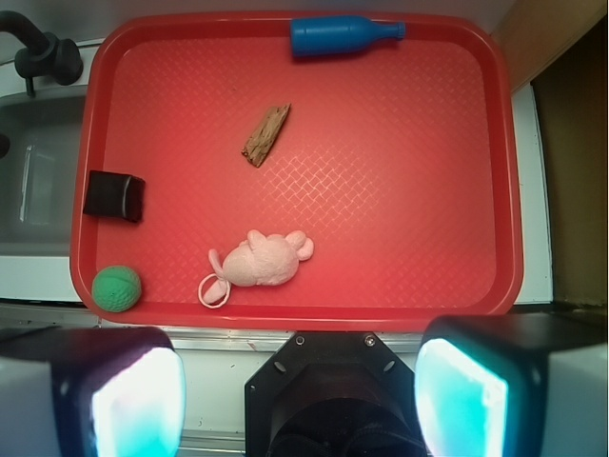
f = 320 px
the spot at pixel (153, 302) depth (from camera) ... 28.5 cm
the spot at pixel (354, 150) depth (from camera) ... 29.5 cm
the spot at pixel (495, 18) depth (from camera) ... 28.3 cm
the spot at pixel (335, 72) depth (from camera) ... 30.3 cm
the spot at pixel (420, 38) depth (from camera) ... 30.3 cm
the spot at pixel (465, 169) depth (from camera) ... 29.2 cm
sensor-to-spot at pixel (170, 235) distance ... 29.2 cm
